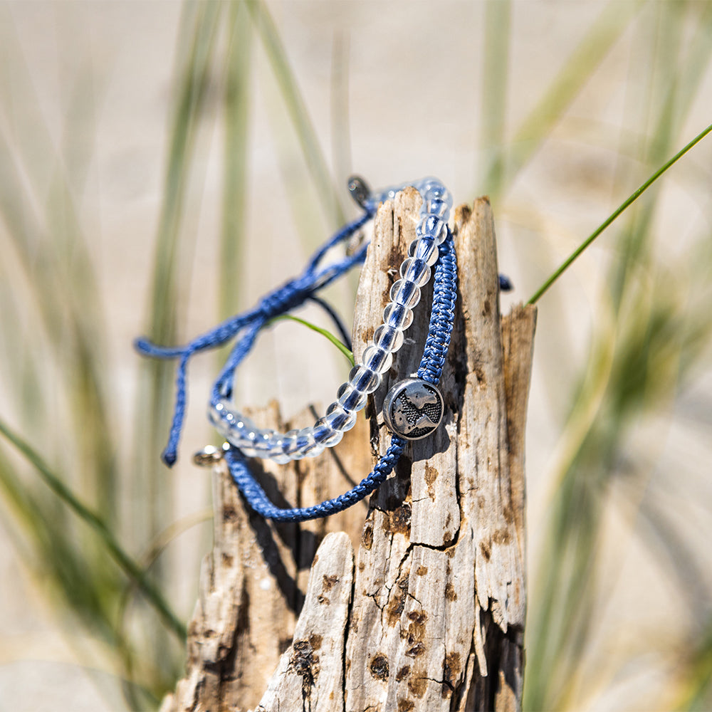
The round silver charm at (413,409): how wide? 0.012 m
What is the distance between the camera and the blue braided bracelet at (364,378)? 0.195 m
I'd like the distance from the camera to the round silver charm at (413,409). 0.189 m
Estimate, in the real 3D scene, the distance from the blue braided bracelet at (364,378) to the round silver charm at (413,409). 0.013 m
